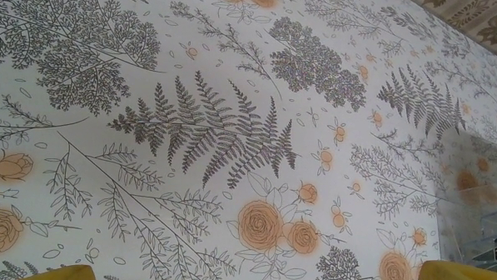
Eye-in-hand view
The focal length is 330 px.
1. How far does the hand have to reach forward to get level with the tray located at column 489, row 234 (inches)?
The forward distance from the fingertips along the approach axis to the tray located at column 489, row 234 is 6.9 in.
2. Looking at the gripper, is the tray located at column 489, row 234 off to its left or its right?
To line up with the tray located at column 489, row 234, the gripper must shift right.
